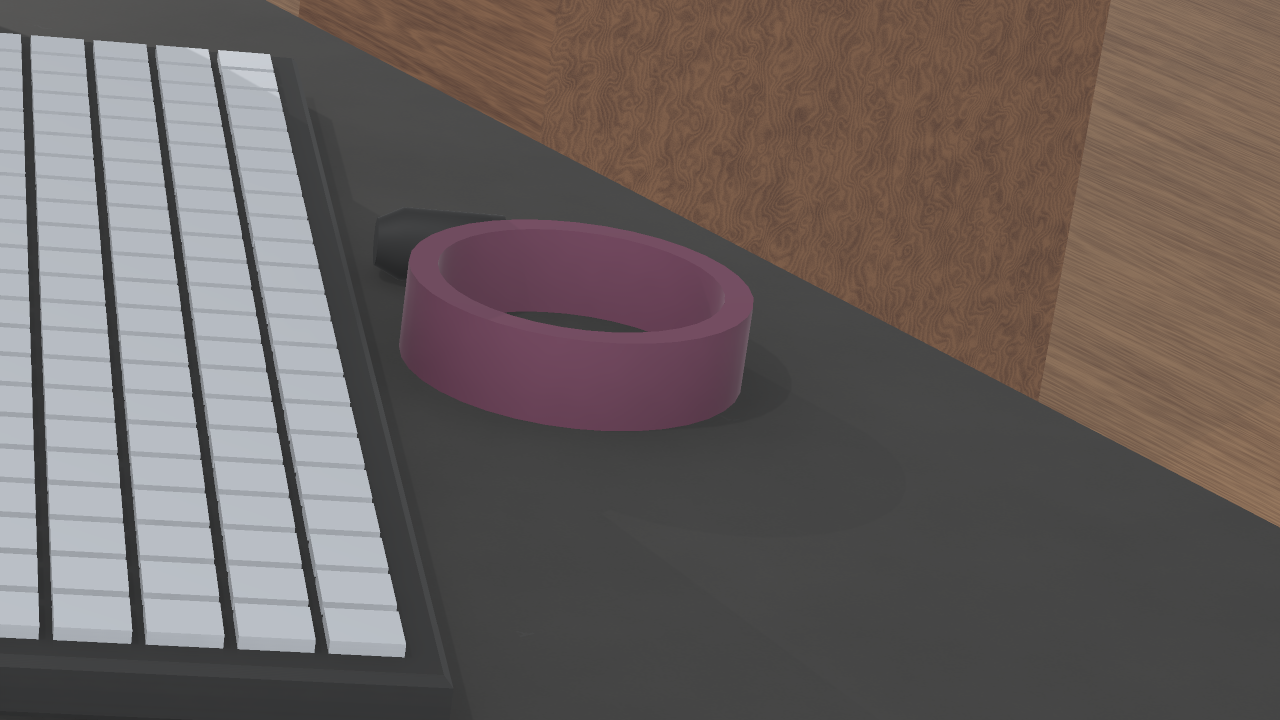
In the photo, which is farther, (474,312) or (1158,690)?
(474,312)

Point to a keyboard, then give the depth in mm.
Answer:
(190,407), 906 mm

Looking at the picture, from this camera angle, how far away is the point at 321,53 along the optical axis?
1.247 metres

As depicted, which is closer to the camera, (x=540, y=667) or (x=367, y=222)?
(x=540, y=667)

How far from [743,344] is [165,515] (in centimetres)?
20.4

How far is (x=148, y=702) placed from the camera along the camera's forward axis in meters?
0.786

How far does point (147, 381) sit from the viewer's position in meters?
0.918

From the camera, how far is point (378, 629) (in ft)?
2.644

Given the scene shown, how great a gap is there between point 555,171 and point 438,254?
16.1 cm

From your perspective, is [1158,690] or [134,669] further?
[1158,690]

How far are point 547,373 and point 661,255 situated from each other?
0.082 m

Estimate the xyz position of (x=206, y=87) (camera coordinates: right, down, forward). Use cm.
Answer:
(-12.9, -8.1, 114.1)

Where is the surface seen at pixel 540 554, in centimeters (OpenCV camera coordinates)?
(-2.3, 4.5, 89.5)

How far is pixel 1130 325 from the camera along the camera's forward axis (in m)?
3.171

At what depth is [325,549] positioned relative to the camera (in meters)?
0.840

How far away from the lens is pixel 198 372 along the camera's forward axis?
3.070 ft

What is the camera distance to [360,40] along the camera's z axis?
2.419 m

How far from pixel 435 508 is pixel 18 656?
156 millimetres
